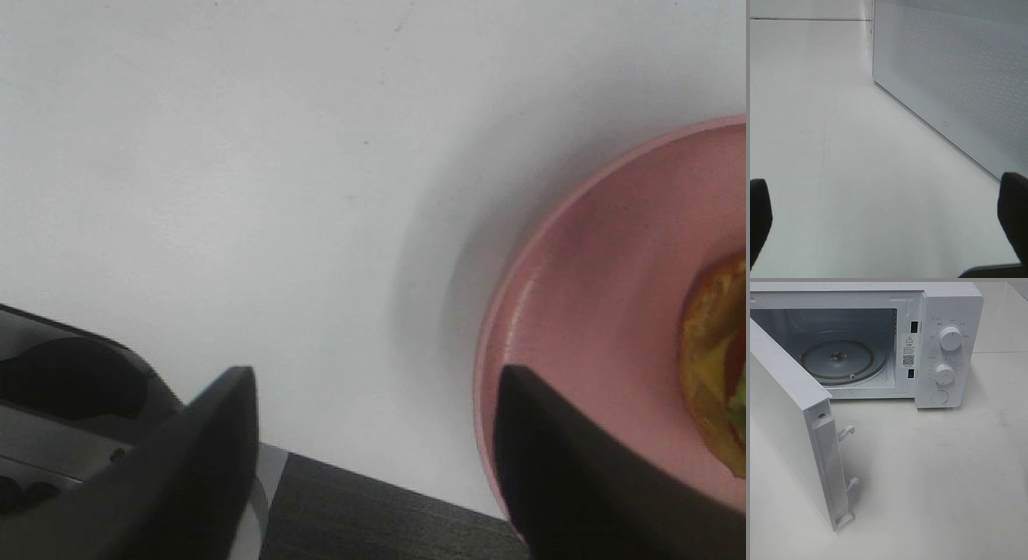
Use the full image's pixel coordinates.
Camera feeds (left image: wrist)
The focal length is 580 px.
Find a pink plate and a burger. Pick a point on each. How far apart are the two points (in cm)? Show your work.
Pink plate: at (582, 293), depth ≈ 25.3 cm
Burger: at (713, 363), depth ≈ 24.8 cm
Gap in the image plane ≈ 6.0 cm
Depth gap = 25.3 − 24.8 = 0.5 cm
Distance = √(gap in the image plane² + depth gap²) = √(6.0² + 0.5²) = 6.0 cm
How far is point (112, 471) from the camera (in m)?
0.078
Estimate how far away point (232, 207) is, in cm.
25.3
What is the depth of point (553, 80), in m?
0.248
